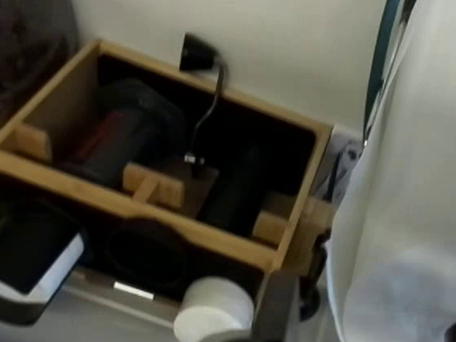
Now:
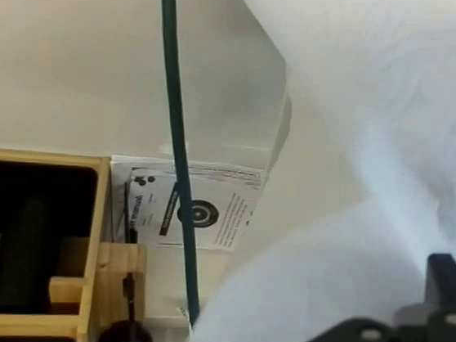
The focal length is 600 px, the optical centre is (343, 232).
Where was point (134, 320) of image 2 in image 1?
[313, 278]
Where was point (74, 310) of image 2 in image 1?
[274, 246]
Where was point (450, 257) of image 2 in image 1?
moved
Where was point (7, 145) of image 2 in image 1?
[252, 91]
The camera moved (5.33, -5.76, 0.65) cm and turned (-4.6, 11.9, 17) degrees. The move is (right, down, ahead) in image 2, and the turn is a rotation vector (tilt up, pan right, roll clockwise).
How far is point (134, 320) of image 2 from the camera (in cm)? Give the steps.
In image 1: (313, 278)
Lens distortion: small
Without the rotation = (313, 278) rotated by (4.6, -11.9, -17) degrees = (195, 257)
Shift in y = 257 - 320 = -63 px
Pixels from centre = 257 - 232 = 25 px
Depth = (focal length · move down - pixels from centre · move ahead) / shift = (600 · (-5.76) - 25 · 0.65) / (-63) = (-3456 - 16.25) / (-63) = -3472.25 / (-63) = 55.1 cm
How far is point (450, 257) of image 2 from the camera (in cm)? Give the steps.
In image 1: it moved, so can't triangulate
Depth ≈ 16.3 cm
